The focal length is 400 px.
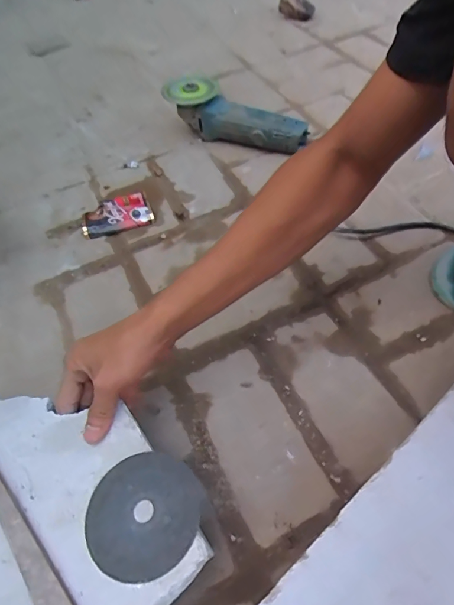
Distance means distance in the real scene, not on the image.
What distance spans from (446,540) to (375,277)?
0.998ft

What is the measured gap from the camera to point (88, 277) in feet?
1.862

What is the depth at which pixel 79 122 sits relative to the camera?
2.555 feet

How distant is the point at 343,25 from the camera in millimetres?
888

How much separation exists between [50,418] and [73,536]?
0.338 ft

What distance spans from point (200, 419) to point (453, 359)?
282mm

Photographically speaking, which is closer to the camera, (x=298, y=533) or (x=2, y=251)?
(x=298, y=533)

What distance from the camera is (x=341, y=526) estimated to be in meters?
0.300

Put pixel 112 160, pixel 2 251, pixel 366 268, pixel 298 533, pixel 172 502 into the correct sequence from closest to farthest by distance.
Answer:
pixel 172 502 → pixel 298 533 → pixel 366 268 → pixel 2 251 → pixel 112 160

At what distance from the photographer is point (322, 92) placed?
752 millimetres

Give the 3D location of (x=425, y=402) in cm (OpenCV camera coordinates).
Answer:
(20.5, 10.2, 41.5)

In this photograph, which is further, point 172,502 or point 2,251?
point 2,251

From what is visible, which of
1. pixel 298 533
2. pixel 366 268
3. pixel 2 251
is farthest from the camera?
pixel 2 251

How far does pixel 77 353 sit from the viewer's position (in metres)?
0.364

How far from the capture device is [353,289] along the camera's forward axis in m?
0.509

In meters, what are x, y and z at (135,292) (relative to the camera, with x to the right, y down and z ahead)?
(-0.125, -0.014, 0.549)

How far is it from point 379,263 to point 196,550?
15.50 inches

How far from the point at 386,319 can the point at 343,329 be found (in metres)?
0.053

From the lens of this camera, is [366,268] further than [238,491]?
Yes

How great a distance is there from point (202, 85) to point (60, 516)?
643mm

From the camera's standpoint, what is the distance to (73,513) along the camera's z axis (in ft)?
1.070

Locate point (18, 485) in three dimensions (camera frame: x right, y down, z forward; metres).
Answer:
(-0.172, 0.150, 0.342)

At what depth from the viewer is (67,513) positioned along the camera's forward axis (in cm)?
32.7
